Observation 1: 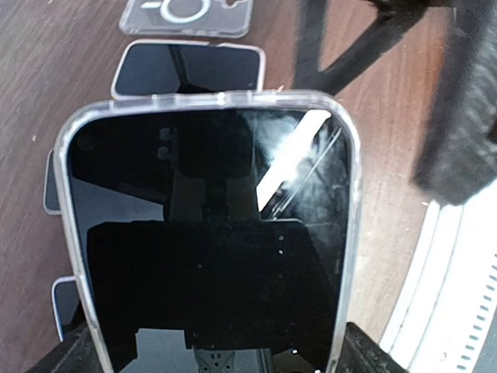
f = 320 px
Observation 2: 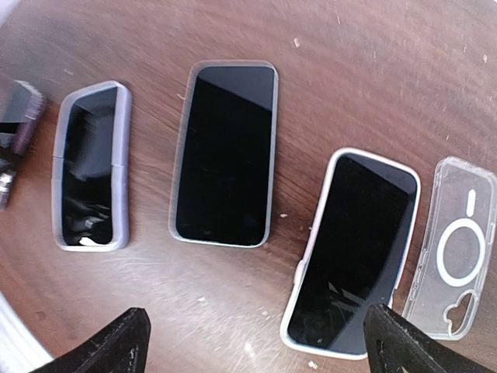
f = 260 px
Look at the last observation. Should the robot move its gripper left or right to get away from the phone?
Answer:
left
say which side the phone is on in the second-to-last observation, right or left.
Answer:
left
